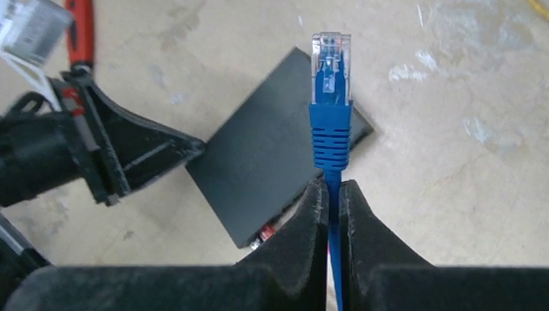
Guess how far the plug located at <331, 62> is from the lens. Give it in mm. 130 millimetres.
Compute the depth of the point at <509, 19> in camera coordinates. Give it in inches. 12.3 inches.
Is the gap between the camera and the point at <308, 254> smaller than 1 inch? No.
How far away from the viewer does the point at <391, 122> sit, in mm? 355 millimetres.
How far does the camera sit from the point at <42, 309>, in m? 0.034 metres.
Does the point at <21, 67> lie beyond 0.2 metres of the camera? Yes.
